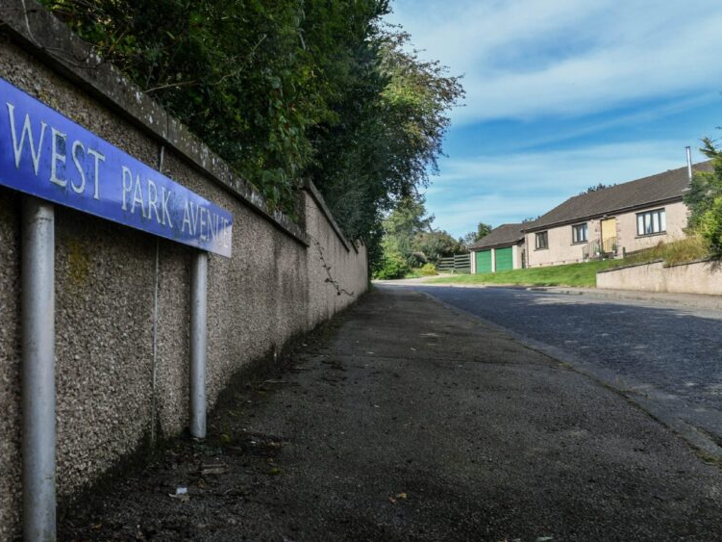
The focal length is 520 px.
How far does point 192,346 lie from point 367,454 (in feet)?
4.03

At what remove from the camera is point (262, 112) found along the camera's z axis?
4041mm

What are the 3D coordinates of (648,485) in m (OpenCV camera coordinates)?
(1.54, 1.15, 2.83)

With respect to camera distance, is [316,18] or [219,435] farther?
[316,18]

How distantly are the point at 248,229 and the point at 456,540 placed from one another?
299 cm

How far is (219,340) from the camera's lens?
3.65m

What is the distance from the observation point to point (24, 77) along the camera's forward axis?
5.72 feet

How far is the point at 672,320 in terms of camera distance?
35.4 feet

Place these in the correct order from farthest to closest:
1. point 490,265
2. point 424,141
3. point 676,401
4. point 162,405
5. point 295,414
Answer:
point 490,265 > point 424,141 > point 676,401 > point 295,414 > point 162,405

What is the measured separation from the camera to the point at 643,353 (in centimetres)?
712

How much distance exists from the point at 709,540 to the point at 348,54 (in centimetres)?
699

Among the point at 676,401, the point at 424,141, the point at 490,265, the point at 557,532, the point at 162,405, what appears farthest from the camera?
the point at 490,265

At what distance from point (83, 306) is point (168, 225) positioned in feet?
2.11

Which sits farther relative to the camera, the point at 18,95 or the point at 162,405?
the point at 162,405

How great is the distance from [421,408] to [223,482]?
1966 mm

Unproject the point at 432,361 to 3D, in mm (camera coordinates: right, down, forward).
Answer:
(827, 1053, 6103)

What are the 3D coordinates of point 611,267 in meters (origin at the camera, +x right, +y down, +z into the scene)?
(11.21, -0.17, 23.59)

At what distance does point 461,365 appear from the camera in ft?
19.5

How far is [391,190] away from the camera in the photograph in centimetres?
1829

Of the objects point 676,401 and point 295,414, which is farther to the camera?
point 676,401

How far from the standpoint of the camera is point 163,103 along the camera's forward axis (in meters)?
3.58

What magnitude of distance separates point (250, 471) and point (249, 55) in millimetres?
2648

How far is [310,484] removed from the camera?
8.74ft
